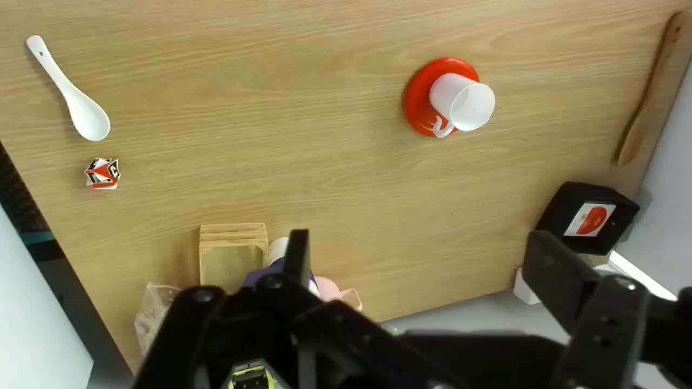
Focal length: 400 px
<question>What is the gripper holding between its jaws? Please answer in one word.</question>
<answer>Nothing</answer>
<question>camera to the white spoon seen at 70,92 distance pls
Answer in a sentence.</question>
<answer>I'd say 0.531 metres.</answer>
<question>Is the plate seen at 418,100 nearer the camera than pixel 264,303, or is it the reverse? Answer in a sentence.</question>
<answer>Pixel 264,303 is nearer the lens.</answer>
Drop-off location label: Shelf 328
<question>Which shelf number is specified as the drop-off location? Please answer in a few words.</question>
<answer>Shelf 328</answer>
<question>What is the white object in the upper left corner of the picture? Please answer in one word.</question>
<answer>Spoon</answer>
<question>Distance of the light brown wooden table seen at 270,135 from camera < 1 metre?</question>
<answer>Yes</answer>
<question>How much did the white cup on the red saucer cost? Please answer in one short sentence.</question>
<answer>The price of the cup cannot be determined from the photo.</answer>
